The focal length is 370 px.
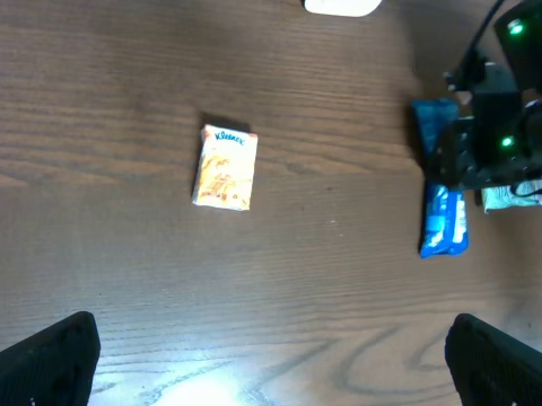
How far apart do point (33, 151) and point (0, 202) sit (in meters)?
0.050

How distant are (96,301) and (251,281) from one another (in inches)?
5.61

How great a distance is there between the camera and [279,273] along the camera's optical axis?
37.9 cm

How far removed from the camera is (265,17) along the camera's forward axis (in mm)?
395

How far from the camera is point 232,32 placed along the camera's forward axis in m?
0.381

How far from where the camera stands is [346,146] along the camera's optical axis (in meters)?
0.416

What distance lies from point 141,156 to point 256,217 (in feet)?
0.413

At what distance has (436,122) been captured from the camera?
431 mm

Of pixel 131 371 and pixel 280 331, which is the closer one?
pixel 131 371

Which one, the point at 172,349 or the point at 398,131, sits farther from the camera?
the point at 398,131

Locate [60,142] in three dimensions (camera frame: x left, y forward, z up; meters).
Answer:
(0.186, 0.321, 0.053)

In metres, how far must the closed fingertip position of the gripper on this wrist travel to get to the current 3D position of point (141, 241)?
0.269

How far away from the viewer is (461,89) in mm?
366

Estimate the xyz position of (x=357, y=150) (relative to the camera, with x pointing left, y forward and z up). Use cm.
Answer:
(-9.9, 42.1, 6.0)

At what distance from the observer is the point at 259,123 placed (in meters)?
0.383

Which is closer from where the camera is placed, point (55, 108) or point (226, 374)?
point (55, 108)

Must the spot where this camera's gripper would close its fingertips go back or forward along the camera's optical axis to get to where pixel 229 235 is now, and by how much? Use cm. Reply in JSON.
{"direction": "forward", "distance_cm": 27.0}

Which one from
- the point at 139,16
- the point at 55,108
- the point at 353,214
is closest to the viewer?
the point at 55,108

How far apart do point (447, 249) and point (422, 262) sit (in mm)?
32

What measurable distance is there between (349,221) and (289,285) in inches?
3.89

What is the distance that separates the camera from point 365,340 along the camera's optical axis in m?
0.406

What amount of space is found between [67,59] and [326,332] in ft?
1.206

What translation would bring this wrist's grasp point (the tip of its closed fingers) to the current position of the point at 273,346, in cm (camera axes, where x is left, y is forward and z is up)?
(-0.4, 27.6, -11.2)

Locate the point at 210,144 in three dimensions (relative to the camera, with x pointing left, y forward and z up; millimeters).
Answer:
(55, 336, 53)

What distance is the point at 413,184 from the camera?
0.443m

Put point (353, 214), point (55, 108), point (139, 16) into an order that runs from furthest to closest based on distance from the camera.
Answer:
1. point (353, 214)
2. point (139, 16)
3. point (55, 108)

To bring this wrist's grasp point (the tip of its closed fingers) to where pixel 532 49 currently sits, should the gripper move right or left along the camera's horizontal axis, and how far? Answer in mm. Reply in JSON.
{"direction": "right", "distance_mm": 188}
